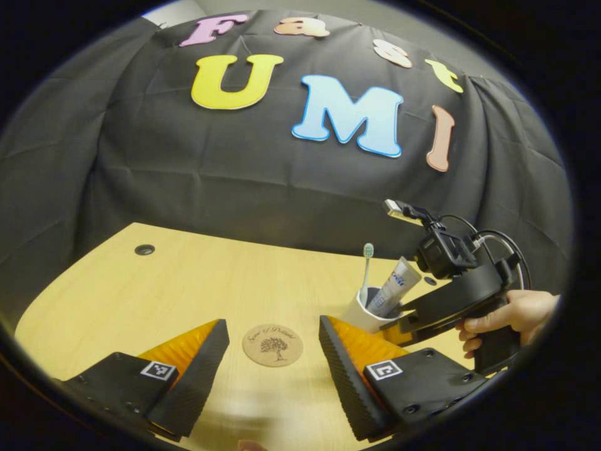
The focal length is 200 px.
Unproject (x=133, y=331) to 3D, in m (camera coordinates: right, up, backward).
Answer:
(-0.269, -0.202, -0.195)

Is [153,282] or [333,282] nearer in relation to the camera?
[153,282]

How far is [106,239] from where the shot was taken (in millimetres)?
632

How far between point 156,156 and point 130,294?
1.968ft

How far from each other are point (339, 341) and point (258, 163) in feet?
2.20

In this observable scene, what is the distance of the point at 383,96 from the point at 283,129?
439 mm

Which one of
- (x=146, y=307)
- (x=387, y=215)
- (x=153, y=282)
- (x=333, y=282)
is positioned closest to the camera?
(x=146, y=307)

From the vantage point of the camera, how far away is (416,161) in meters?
0.67

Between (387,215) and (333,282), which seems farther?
(387,215)

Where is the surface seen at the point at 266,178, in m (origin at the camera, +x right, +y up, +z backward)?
(-0.117, 0.190, -0.679)

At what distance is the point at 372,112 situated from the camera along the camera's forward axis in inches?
23.91

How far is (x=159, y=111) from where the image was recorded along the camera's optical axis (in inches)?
20.47

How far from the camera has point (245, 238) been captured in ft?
2.42

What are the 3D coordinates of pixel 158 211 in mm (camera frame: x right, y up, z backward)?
(-558, 68, -644)

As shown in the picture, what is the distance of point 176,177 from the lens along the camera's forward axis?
0.62 meters

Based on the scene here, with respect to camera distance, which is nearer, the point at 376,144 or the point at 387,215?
the point at 376,144

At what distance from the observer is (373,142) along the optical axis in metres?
0.65

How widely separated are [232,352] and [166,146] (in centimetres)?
77.6

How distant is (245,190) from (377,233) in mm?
552

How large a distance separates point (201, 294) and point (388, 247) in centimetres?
75.1

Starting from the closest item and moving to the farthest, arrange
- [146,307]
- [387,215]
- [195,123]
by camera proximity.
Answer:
[146,307]
[195,123]
[387,215]

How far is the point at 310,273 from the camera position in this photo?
0.54 metres

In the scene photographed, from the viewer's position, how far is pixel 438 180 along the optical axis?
2.306 feet
